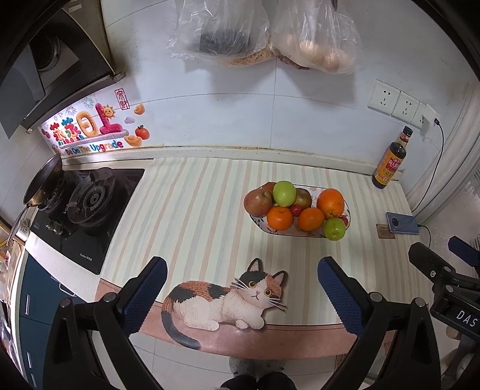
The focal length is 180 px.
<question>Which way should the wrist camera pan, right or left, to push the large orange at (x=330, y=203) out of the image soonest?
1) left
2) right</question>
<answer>1)</answer>
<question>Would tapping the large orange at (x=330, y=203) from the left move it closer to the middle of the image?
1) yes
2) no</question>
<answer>2)</answer>
